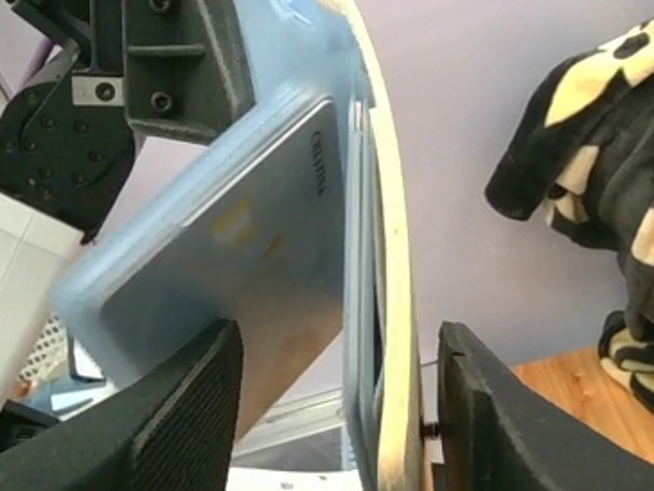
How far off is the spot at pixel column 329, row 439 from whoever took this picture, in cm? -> Roughly 78.4 centimeters
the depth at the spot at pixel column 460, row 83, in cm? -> Roughly 67.1 centimeters
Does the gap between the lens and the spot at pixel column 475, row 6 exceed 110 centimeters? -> No
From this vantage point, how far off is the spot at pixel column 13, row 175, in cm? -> Roughly 33.8 centimeters
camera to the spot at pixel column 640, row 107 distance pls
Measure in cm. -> Roughly 55.3 centimeters
